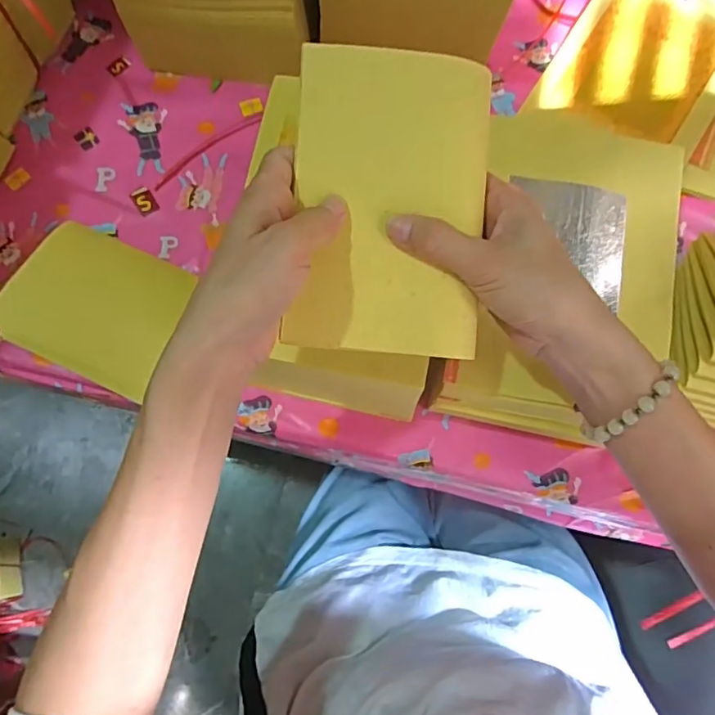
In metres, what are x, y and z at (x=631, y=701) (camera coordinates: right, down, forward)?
(0.245, 0.308, 0.485)

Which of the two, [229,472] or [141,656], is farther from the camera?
[229,472]

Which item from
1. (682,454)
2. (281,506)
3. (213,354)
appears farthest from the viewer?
(281,506)

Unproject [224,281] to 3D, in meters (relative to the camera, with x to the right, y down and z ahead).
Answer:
(-0.062, -0.035, 0.252)

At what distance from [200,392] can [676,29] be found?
23.56 inches

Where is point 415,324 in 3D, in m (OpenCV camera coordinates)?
(0.033, -0.019, 0.306)

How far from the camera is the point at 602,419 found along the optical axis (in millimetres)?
305

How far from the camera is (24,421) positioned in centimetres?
117.9

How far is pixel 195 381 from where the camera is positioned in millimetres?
257

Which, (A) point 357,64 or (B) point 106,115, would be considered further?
(B) point 106,115

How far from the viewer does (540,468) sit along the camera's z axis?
439 mm

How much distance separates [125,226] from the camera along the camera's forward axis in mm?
492

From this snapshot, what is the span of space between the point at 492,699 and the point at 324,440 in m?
0.238

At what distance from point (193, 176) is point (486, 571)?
19.52 inches

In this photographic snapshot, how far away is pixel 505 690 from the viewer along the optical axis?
1.405ft

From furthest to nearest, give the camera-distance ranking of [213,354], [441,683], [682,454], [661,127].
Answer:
[661,127], [441,683], [682,454], [213,354]

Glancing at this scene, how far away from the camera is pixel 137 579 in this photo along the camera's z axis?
0.267m

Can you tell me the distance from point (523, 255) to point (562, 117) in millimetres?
312

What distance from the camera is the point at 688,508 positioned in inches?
11.67

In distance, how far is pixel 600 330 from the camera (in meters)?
0.276

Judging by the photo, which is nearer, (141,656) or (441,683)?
(141,656)

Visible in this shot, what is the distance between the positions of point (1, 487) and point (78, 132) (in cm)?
95.0

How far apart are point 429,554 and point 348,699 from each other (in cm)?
19.0
